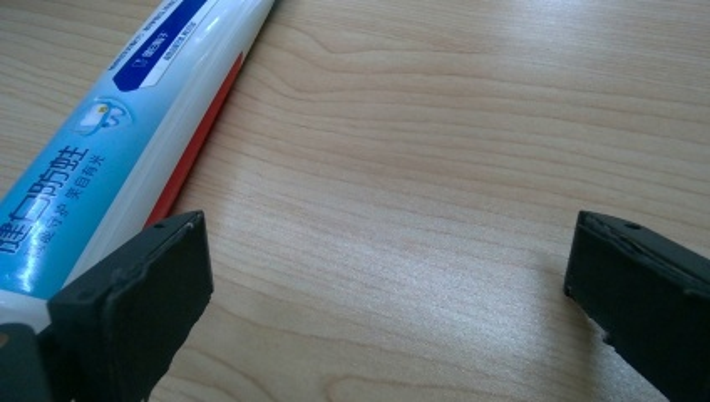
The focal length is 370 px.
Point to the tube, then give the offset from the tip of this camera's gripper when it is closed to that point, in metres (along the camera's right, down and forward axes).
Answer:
[108,143], offset (-0.080, -0.023, -0.008)

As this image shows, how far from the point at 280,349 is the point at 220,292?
27 mm

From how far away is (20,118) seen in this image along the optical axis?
0.166 metres

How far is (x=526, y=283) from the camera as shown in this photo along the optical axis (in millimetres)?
102

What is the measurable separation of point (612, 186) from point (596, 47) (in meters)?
0.063

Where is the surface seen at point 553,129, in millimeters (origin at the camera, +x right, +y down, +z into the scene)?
(69, -24, 125)

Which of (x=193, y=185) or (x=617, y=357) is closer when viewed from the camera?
(x=617, y=357)

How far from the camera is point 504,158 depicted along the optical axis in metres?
0.122

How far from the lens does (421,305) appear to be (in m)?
0.103

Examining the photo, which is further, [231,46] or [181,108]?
[231,46]

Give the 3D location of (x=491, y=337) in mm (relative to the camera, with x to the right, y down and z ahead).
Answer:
(37, 37, 97)

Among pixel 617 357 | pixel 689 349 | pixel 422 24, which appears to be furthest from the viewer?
pixel 422 24

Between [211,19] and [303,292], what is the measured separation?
0.112 meters

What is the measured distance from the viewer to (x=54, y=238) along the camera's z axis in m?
0.089

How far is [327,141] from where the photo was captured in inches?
5.34

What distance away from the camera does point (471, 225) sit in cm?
11.3

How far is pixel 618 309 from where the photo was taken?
2.77 inches

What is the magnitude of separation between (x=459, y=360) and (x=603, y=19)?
0.483 feet
